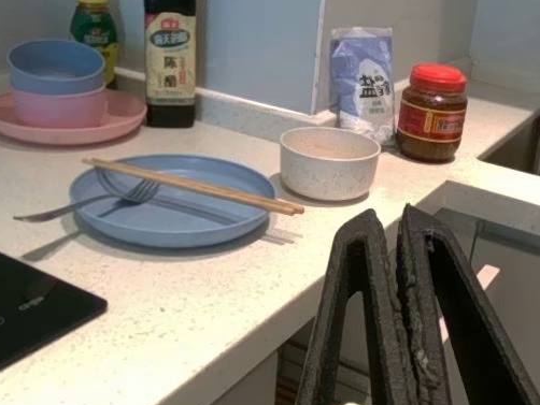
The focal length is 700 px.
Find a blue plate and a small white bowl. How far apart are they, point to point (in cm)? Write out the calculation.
Blue plate: pixel (197, 227), depth: about 67.1 cm
Small white bowl: pixel (345, 162), depth: about 74.7 cm
Offset in the image plane: about 16.1 cm
Depth offset = 74.7 - 67.1 = 7.6 cm
Distance = sqrt(offset in the image plane^2 + depth offset^2) = sqrt(16.1^2 + 7.6^2) = 17.8 cm
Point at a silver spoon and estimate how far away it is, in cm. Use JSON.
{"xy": [148, 186], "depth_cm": 73.2}
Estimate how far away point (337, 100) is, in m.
0.936
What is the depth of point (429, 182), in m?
0.878
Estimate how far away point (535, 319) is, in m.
0.917
